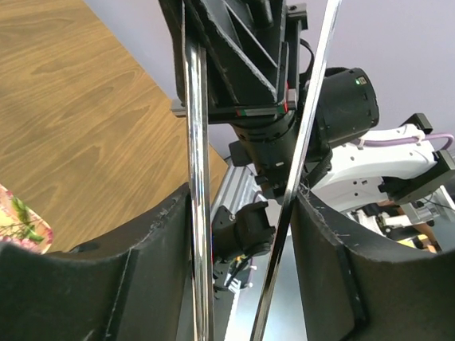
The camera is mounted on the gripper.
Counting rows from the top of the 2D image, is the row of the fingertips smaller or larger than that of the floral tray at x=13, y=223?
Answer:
Smaller.
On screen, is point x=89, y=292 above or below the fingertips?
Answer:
Below.
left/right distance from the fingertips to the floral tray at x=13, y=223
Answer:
Left 27.1 cm.
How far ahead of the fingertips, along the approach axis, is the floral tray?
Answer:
8.6 cm.
